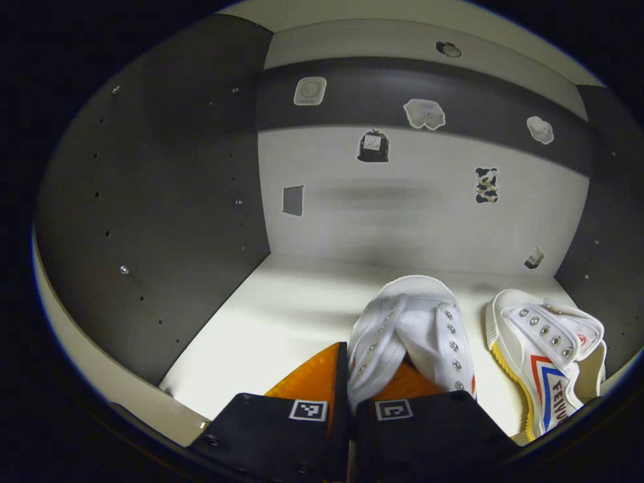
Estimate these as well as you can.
Compute the depth of the spot at pixel 478,192 in camera coordinates. (in inches) Round it. Spell it out.
eight inches

Estimate the distance from the camera to the spot at pixel 210,284. (in inches) Round it. Spell it out.
eight inches

Tell me the depth offset from the spot at pixel 482,345 to the spot at pixel 337,269. (in inches) Round it. Spell it out.
six inches

please estimate depth for the spot at pixel 473,235
(in inches) Round it. Spell it out.
nine inches

The spot at pixel 470,319 to the spot at pixel 210,284, how far? (in inches) Round it. Spell it out.
eleven inches

Camera distance of the spot at pixel 470,319? (in inches) Round it. Spell it out.
seven inches

Depth to the spot at pixel 278,113, please. (in inches) Round it. Spell it out.
nine inches

I want to know how far the spot at pixel 337,269 is from the spot at pixel 473,235. (in inches) Round it. Spell it out.
eight inches

